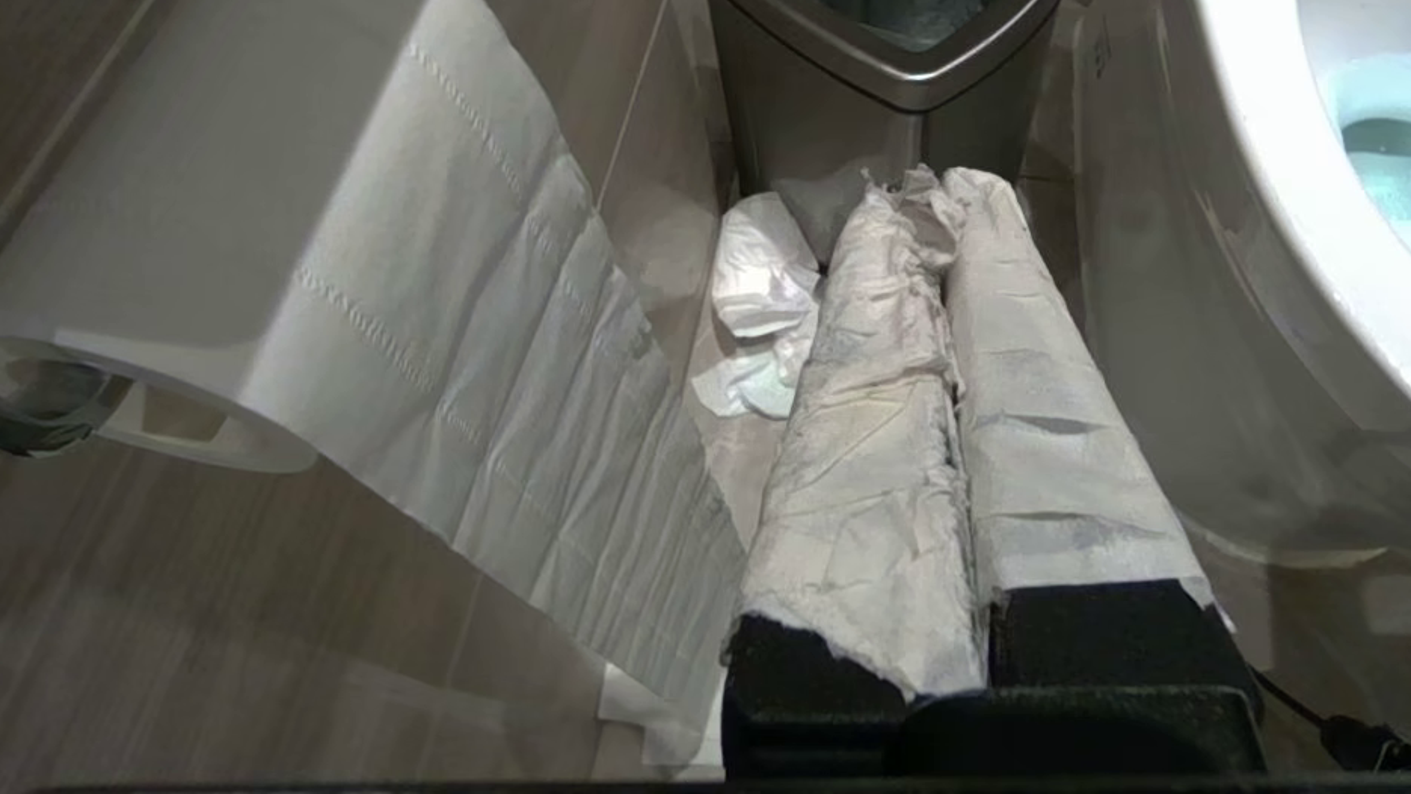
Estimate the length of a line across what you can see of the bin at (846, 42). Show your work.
True size ≈ 25.6 cm
Endpoints: (720, 65), (1057, 4)
Size in pixels = √((1057 - 720)² + (65 - 4)²) = 342 px
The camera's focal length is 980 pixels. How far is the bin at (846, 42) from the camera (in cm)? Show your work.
Depth = focal length · true size / size in pixels = 980 · 25.6 / 342 = 73.4 cm
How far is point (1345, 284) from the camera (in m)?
0.397
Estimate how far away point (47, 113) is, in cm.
23.6
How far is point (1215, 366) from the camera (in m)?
0.516
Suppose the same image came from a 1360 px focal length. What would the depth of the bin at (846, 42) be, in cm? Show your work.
Depth = focal length · true size / size in pixels = 1360 · 25.6 / 342 = 101.8 cm
